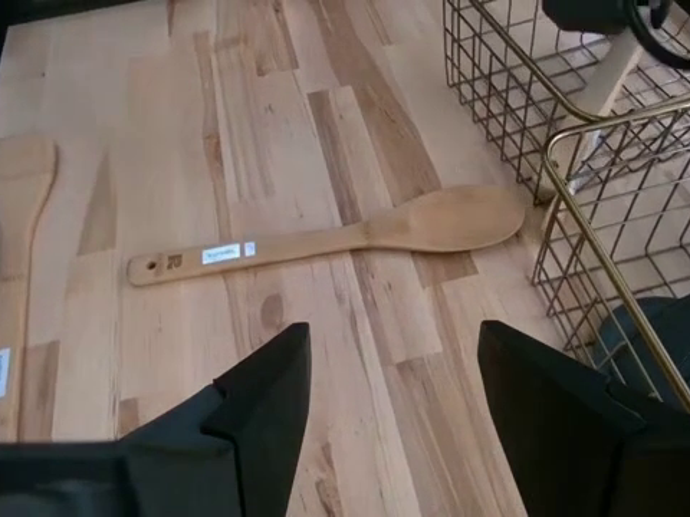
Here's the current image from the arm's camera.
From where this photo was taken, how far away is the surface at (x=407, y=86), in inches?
17.7 in.

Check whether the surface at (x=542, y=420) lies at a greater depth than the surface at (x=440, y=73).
No.

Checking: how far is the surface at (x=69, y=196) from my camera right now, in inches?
16.1 in.

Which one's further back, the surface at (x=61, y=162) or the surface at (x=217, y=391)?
The surface at (x=61, y=162).

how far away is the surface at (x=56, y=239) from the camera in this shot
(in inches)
15.2 in.

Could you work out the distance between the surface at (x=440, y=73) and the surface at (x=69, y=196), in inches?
14.2 in.

